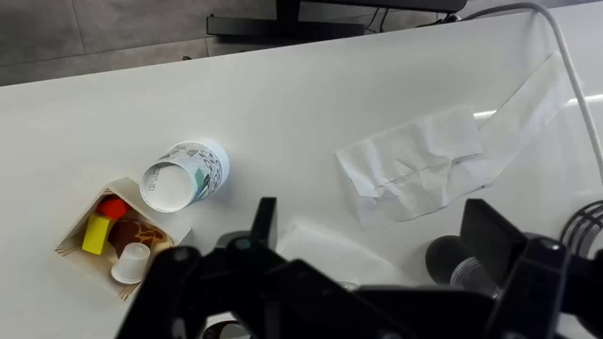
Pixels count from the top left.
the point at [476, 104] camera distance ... 57.2 cm
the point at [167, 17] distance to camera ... 130.5 cm
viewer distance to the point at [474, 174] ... 59.0 cm
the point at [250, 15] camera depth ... 132.2 cm
